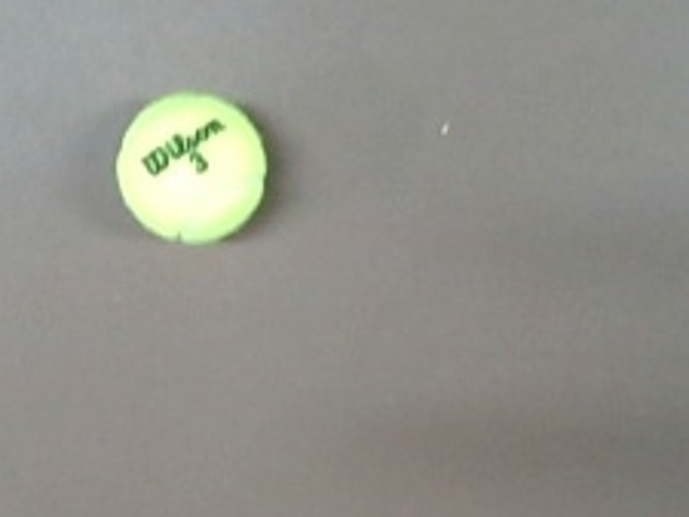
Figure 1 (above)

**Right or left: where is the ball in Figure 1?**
left

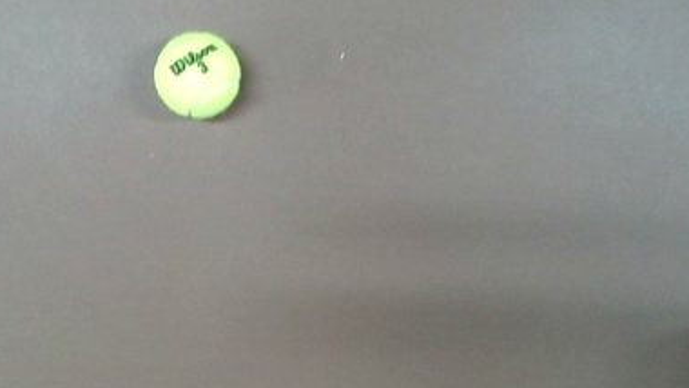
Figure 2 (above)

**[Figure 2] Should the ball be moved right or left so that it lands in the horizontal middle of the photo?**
right

